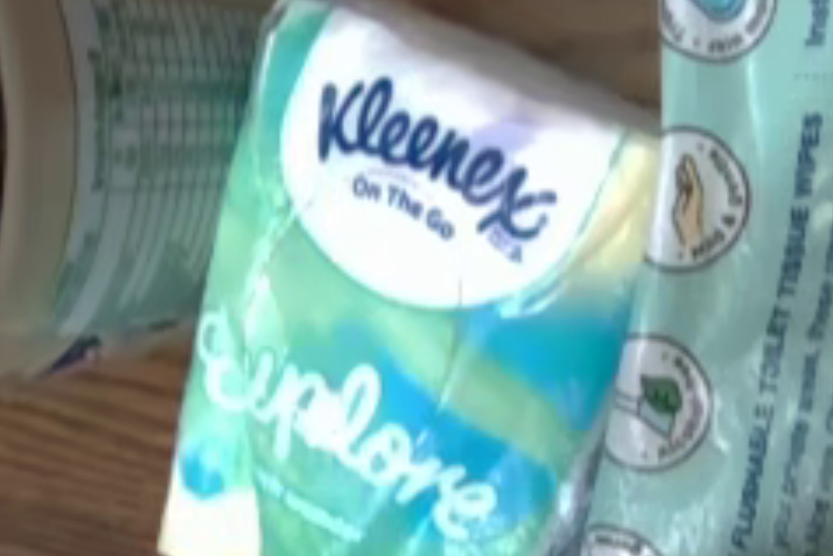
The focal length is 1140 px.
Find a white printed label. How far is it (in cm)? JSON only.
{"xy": [439, 173], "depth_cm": 11.7}
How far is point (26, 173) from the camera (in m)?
0.108
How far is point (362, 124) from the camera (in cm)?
12.1
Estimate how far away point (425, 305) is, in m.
0.119
